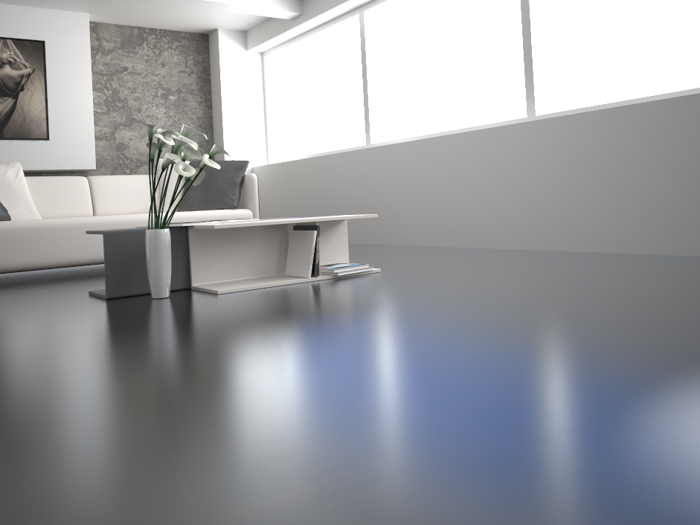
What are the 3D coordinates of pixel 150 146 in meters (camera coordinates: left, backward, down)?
(0.90, -2.91, -0.52)

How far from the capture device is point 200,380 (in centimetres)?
153

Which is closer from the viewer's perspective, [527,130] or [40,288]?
[40,288]

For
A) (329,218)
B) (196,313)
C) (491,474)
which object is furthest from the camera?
(329,218)

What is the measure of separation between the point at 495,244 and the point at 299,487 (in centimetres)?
397

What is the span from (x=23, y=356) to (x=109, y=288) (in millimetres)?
1169

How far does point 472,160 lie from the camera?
4.81 m

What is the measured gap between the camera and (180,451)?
1096 millimetres

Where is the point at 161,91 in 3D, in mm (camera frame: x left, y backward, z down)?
(2170, -7343, -1954)

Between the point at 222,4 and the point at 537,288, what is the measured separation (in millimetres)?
4702

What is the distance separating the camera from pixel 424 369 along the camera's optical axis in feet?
4.97

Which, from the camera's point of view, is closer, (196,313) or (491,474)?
(491,474)

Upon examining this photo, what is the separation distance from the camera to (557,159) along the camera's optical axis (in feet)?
13.8

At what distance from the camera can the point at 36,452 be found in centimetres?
112

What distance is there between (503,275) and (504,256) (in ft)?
3.13

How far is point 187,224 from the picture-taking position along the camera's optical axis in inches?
124

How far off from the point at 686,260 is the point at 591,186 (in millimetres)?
828

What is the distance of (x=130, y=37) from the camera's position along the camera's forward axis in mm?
7110

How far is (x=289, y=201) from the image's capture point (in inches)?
280

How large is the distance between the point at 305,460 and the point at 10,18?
262 inches

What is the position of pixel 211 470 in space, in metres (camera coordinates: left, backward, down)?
(0.21, -1.01, 0.31)

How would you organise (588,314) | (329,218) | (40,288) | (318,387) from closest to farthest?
1. (318,387)
2. (588,314)
3. (329,218)
4. (40,288)
